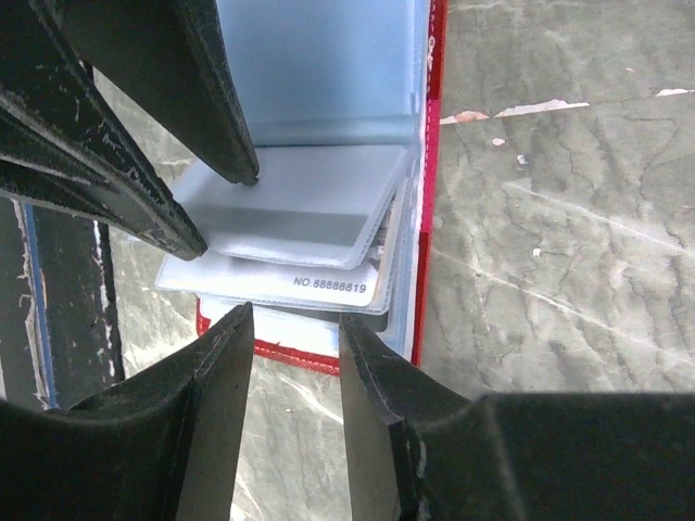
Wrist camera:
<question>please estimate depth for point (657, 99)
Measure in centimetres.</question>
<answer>13.2 cm</answer>
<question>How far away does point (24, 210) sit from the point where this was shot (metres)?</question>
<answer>0.264 m</answer>
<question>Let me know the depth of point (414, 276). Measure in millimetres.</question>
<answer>164 mm</answer>
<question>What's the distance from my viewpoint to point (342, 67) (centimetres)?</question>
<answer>16.3 cm</answer>
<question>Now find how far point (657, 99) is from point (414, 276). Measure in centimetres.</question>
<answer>8.4 cm</answer>
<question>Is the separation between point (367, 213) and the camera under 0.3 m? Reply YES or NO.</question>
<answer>YES</answer>
